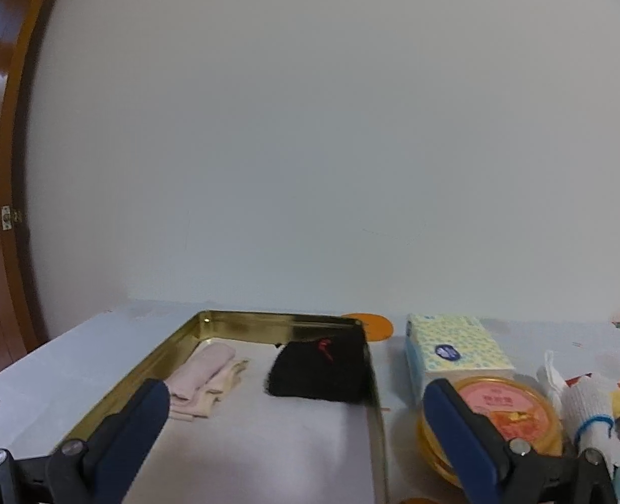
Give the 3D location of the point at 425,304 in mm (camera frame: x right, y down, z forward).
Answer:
(188, 80, 469)

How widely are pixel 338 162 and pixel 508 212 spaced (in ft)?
0.93

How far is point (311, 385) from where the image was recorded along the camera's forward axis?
0.840ft

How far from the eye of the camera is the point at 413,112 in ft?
1.36

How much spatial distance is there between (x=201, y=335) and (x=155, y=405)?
27.9 cm

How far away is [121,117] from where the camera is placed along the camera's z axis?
0.48m

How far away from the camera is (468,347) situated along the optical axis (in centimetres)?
25.4

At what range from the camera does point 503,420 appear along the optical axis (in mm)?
153

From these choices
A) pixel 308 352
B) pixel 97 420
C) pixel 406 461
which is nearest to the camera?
pixel 97 420

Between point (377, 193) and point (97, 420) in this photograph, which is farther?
point (377, 193)

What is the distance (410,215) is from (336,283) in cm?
15.7

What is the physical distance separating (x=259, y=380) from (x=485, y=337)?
238 mm

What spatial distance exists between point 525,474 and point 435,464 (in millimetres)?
129

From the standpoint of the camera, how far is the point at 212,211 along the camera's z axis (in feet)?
1.61

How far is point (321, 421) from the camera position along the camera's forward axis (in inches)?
8.91

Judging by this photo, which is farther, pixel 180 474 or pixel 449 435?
pixel 180 474

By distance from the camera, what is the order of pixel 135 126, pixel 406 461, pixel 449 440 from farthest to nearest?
pixel 135 126
pixel 406 461
pixel 449 440

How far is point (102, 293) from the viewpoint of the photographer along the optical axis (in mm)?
560

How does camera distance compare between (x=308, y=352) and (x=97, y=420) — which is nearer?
(x=97, y=420)

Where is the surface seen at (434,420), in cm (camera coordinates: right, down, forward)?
(4.4, 5.7, 8.9)

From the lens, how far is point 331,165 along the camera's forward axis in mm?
451

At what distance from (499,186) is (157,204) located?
0.57 m

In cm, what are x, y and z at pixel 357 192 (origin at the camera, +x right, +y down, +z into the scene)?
(7.1, -9.0, 45.2)
